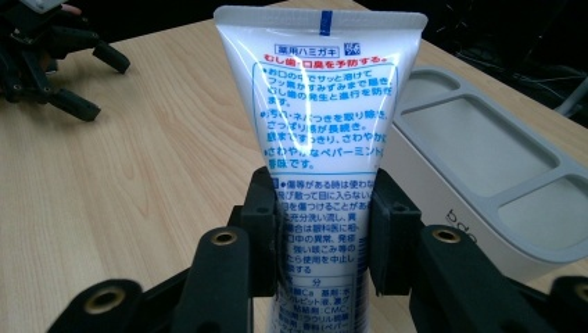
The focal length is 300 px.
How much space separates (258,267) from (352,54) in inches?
2.33

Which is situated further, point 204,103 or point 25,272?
point 204,103

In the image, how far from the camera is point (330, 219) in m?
0.081

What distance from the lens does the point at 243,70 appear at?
81 mm

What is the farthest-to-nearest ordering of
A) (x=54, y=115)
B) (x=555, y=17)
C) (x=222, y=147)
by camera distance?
(x=555, y=17), (x=54, y=115), (x=222, y=147)

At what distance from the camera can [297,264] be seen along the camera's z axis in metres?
0.083

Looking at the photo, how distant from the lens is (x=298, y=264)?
0.271 feet

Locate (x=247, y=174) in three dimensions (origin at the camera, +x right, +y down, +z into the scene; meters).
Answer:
(-0.045, 0.008, 0.297)

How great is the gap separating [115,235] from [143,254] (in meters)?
0.033

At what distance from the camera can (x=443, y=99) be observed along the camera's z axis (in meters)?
0.208

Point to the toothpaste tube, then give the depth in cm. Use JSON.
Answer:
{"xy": [319, 104], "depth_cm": 7.9}

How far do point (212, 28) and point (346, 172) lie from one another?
1.598 feet

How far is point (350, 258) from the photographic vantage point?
0.270ft

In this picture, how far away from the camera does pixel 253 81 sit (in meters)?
0.080

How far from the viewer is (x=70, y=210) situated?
0.865ft

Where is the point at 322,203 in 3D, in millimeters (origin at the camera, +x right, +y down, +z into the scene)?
(8, 10, 80)

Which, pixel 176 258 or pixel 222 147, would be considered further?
pixel 222 147

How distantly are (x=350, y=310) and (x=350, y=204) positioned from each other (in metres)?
0.030
